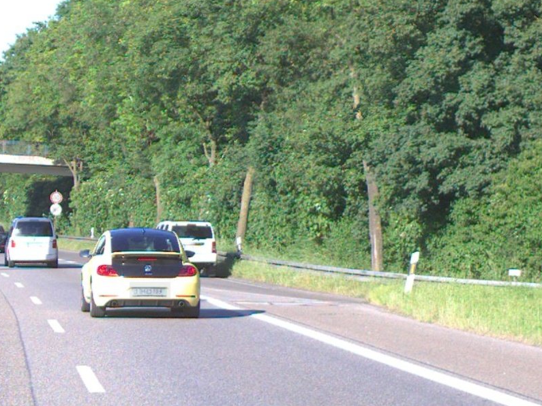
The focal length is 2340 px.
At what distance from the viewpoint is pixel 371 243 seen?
72.3 m

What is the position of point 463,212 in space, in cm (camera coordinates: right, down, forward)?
(525, 25, 6431)

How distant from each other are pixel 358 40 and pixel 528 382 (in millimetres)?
38323

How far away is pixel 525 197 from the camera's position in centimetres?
5995

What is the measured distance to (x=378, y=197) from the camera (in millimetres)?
72392

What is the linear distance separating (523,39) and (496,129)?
258 cm

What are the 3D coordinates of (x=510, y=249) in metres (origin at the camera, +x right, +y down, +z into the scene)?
(6.12, 1.18, 60.27)

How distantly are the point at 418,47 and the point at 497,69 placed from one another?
2414 millimetres

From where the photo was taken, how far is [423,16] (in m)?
61.4

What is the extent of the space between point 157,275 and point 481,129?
2690cm

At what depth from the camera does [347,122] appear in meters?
73.1

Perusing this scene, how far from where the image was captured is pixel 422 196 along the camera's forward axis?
210ft

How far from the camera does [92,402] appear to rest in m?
19.8

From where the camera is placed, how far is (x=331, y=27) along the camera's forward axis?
75.8m

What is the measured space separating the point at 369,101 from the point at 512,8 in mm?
12953

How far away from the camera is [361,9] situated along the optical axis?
61.9 meters

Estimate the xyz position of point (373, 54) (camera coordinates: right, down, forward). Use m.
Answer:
(2.70, -3.87, 61.64)

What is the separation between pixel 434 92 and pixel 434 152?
5.16 feet
